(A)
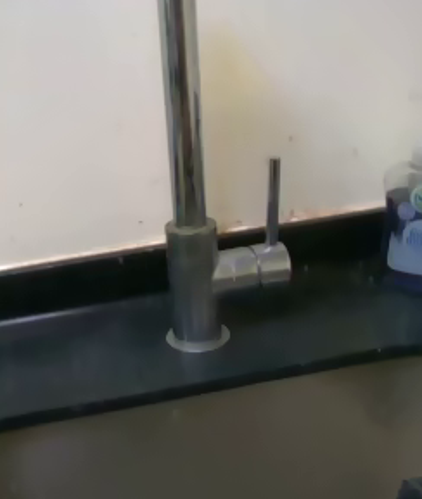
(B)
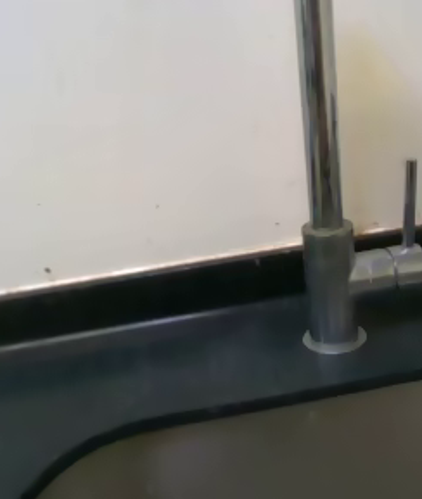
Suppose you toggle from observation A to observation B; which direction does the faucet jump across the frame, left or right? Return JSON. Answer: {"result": "right"}
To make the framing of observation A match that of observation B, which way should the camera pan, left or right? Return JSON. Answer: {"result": "left"}
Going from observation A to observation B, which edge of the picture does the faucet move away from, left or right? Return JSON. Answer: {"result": "left"}
